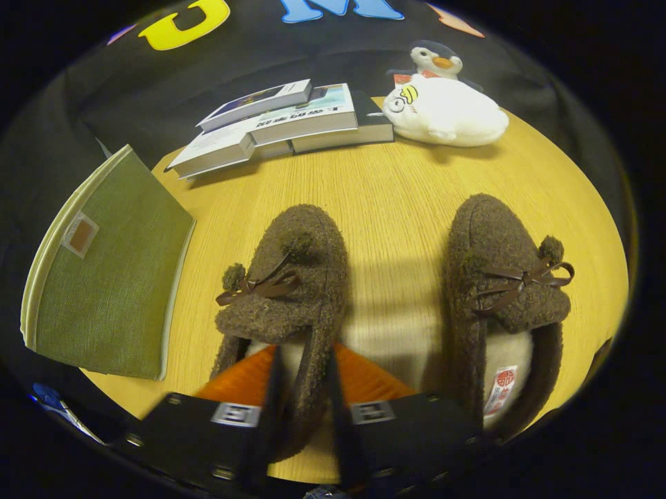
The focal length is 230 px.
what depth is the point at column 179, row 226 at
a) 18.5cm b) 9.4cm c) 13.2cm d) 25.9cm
d) 25.9cm
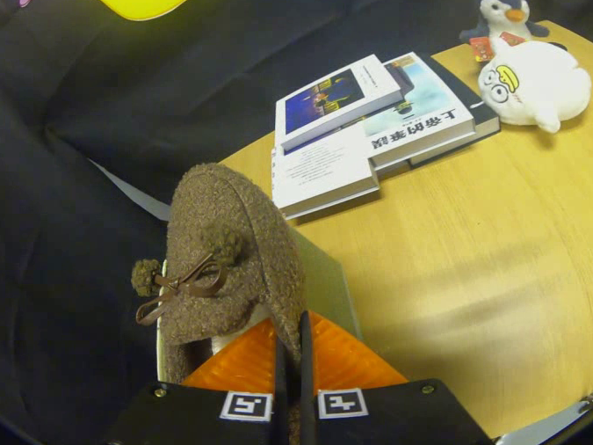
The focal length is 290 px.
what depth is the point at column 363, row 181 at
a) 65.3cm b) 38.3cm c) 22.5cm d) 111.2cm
b) 38.3cm
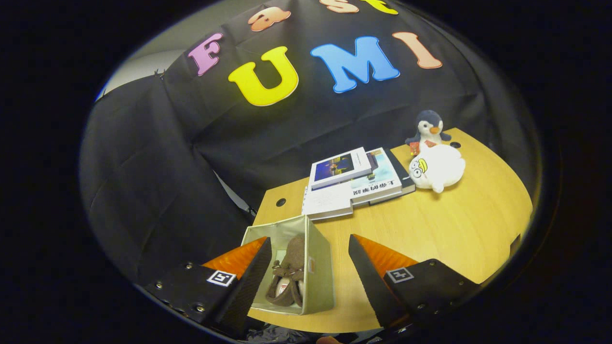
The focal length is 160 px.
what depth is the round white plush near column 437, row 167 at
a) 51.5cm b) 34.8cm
b) 34.8cm
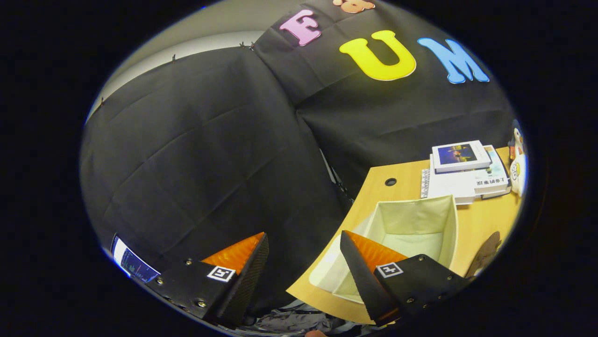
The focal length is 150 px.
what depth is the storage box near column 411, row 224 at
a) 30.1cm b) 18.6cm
a) 30.1cm
